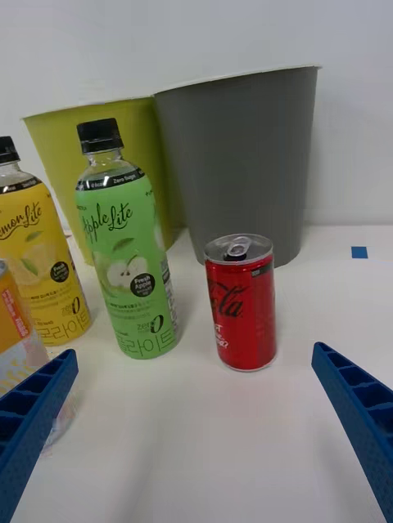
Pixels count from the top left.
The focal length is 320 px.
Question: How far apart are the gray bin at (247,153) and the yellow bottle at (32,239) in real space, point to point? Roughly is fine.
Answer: approx. 23 centimetres

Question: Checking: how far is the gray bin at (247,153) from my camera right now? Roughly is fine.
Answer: approx. 35 centimetres

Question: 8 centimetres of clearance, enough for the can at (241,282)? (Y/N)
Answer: Y

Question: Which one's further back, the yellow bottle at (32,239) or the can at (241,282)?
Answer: the yellow bottle

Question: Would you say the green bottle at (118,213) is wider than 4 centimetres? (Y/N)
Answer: Y

